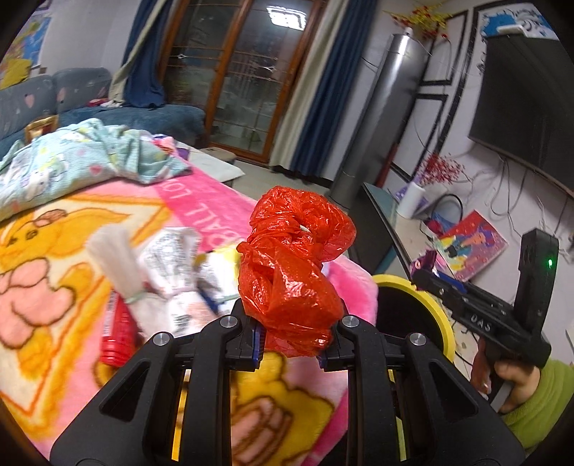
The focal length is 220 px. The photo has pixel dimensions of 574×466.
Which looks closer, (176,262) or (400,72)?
(176,262)

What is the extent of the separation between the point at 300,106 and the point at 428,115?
1161mm

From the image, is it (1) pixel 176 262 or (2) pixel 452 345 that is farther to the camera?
(2) pixel 452 345

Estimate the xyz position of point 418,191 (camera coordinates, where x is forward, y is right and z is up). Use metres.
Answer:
(1.023, 0.703, 0.195)

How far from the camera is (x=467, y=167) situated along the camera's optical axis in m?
0.904

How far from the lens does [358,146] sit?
1.767m

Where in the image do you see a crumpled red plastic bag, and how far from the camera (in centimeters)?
[292,272], 7.1 centimeters

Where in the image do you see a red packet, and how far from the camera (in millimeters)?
(117, 337), 134 millimeters

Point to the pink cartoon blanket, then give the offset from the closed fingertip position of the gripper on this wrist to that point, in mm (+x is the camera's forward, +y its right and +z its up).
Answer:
(201, 212), offset (247, -154, 64)

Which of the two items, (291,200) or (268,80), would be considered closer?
(291,200)

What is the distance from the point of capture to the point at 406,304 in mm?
467

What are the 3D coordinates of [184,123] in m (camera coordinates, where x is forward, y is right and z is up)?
(1.687, -0.925, 0.955)

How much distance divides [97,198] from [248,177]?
1.739 meters

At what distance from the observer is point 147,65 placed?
1.549 meters

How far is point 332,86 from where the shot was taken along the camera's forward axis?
1673 mm

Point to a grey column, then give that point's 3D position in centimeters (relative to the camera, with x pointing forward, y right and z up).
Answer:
(377, 118), at (158.1, 75.9, 92.0)

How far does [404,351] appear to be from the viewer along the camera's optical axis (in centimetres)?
6.2

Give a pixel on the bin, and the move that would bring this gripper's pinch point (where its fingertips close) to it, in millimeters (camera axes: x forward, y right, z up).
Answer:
(413, 305), offset (326, 311, -154)

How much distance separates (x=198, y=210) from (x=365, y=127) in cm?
175.5

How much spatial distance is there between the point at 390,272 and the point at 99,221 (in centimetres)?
97.7

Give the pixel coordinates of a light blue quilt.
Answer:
(79, 165)

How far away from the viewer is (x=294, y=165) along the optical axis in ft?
6.998

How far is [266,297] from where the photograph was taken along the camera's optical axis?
0.233ft
